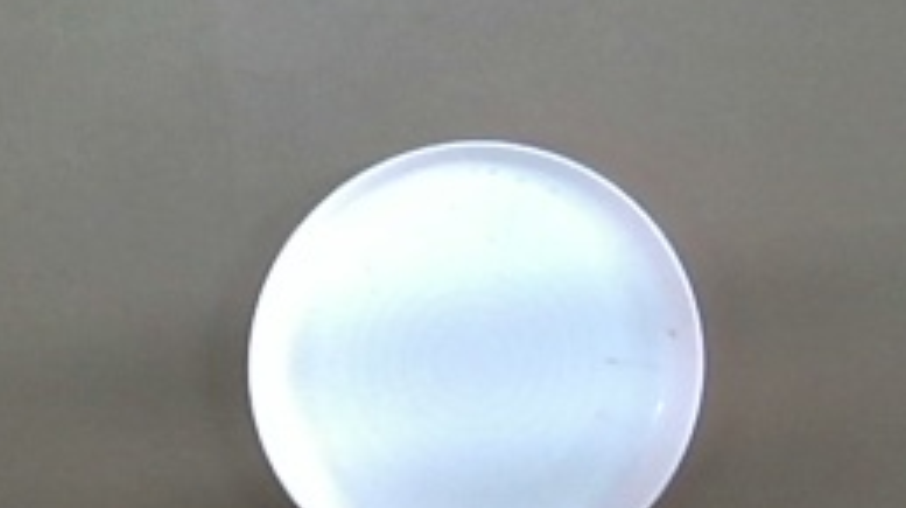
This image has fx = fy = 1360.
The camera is 56.1 cm above the table.
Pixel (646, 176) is 0.0 cm above the table.
